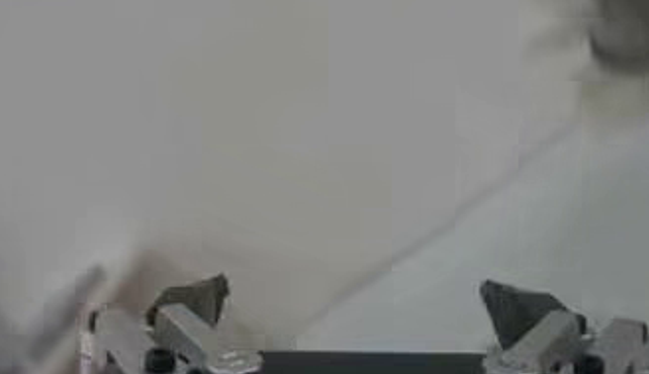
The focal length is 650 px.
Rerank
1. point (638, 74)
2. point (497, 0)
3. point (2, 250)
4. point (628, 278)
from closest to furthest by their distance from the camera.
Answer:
1. point (638, 74)
2. point (628, 278)
3. point (497, 0)
4. point (2, 250)

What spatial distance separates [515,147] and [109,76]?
0.43m

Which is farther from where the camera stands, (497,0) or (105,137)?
(105,137)

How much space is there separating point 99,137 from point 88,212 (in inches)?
3.44

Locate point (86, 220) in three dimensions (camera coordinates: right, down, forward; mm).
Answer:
(-264, 36, 728)

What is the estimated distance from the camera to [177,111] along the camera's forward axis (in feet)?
2.25

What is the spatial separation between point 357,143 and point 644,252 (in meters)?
0.31

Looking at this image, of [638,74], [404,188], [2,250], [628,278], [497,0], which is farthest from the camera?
[2,250]

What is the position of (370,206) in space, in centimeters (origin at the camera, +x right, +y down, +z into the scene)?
(4.9, 2.0, 69.5)

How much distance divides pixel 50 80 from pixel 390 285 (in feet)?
1.37

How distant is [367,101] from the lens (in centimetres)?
66.5

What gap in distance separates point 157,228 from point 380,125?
270 millimetres

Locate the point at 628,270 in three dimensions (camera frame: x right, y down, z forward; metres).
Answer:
(0.205, 0.056, 0.444)

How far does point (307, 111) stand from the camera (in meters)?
0.67

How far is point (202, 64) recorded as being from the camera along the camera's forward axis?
66.8 centimetres

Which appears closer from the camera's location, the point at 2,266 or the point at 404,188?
the point at 404,188

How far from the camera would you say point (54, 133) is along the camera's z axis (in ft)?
2.31

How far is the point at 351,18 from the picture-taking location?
2.110ft

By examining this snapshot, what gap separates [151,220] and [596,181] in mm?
455

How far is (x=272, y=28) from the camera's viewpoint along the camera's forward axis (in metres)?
0.65

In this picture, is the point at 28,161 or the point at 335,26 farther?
the point at 28,161

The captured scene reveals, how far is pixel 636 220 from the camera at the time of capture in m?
0.48

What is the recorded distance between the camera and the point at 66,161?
2.331 ft
